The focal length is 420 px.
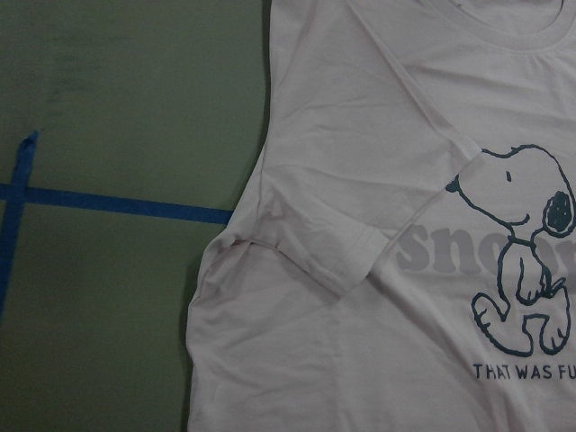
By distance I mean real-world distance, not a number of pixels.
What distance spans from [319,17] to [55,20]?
0.631 feet

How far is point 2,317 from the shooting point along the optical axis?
9.60 inches

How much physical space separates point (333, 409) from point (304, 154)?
6.94 inches

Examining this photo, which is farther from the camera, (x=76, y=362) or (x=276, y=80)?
(x=276, y=80)

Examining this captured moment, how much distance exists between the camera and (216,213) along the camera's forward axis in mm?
285

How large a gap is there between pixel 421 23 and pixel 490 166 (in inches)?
5.29

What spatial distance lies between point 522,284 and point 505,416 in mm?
97

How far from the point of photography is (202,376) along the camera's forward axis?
25.8 cm

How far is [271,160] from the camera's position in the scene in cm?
30.0

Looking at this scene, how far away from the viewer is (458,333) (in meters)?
0.303

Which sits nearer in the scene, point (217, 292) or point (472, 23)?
point (217, 292)

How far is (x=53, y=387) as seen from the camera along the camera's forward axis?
9.55 inches

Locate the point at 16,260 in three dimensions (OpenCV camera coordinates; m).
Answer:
(-0.164, 0.025, 0.251)

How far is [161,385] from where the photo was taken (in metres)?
0.255

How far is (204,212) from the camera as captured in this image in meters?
0.283

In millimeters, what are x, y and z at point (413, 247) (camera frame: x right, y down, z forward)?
(92, 21, 309)

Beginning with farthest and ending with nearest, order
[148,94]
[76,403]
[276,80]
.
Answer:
[276,80]
[148,94]
[76,403]

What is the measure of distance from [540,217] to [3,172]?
1.289ft

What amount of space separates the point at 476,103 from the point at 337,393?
0.258 meters

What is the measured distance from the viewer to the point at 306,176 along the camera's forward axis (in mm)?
302

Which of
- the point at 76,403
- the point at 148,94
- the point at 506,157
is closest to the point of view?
the point at 76,403

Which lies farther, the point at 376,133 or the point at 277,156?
the point at 376,133

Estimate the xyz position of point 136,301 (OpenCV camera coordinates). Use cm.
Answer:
(-9.5, 5.2, 26.2)
